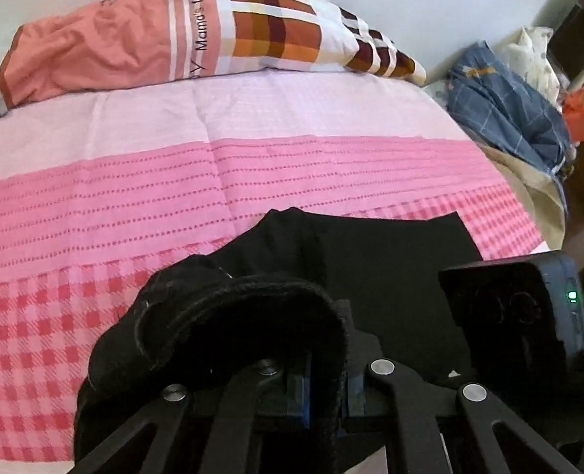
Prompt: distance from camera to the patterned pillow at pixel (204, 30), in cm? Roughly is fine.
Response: I'd say 35 centimetres.

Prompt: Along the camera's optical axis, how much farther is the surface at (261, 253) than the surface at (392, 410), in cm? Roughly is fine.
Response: Something like 20 centimetres.

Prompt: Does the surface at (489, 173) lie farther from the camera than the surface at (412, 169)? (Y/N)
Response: Y.

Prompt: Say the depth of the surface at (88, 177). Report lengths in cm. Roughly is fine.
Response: Roughly 27 centimetres from the viewpoint.

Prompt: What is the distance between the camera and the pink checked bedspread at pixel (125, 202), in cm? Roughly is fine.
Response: It's 27 centimetres away.

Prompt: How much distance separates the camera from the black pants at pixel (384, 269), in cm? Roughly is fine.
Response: Depth: 30 centimetres.

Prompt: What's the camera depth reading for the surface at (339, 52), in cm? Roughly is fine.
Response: Maybe 50 centimetres.

